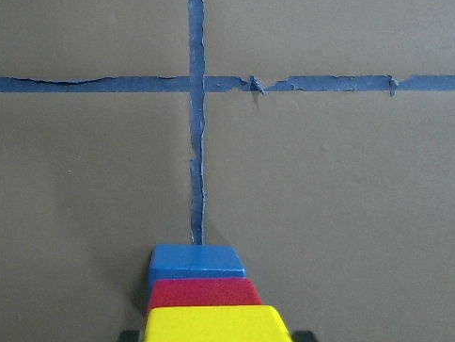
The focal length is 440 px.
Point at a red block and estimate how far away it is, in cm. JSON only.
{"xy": [218, 290], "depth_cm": 19.8}
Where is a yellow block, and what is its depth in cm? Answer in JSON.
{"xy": [196, 323], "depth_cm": 16.1}
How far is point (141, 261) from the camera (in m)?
0.271
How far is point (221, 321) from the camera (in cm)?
16.1
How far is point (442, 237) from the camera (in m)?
0.276
